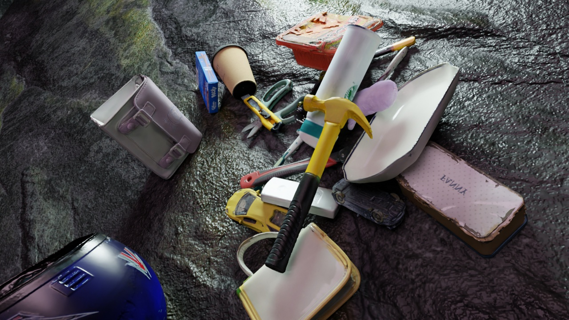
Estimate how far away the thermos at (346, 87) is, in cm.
73.4
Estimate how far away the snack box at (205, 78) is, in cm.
100.5
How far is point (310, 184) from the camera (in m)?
0.618
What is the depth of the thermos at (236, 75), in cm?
97.4
